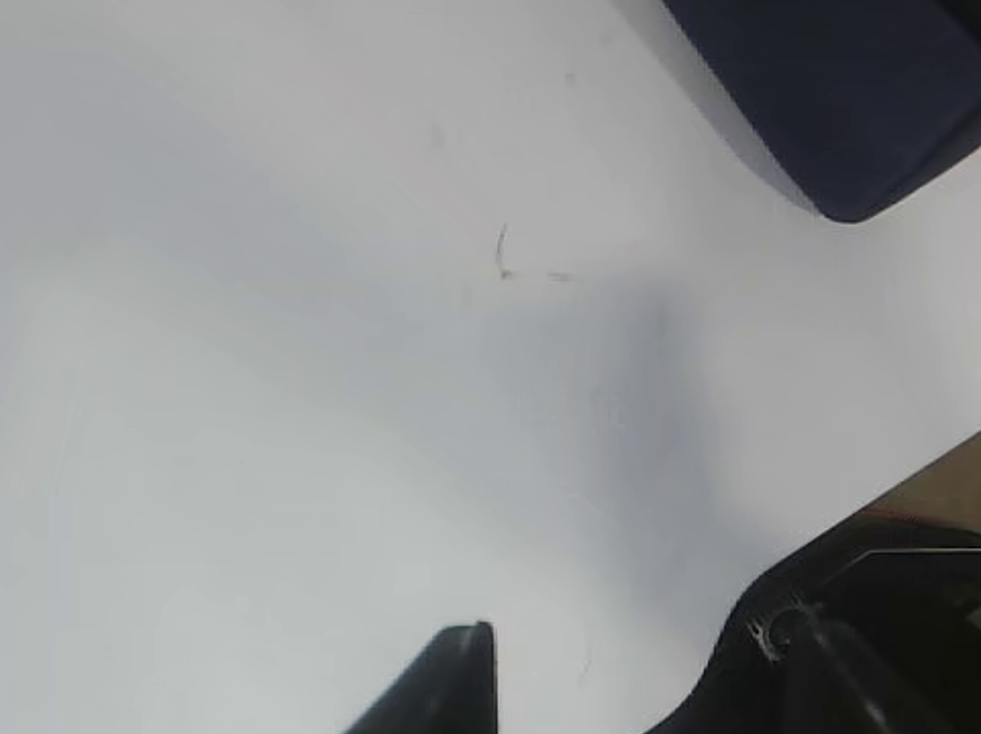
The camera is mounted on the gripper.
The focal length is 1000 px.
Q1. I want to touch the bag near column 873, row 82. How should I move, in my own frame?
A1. Roughly 7.2 cm to the right, 6.2 cm up and 22.7 cm forward.

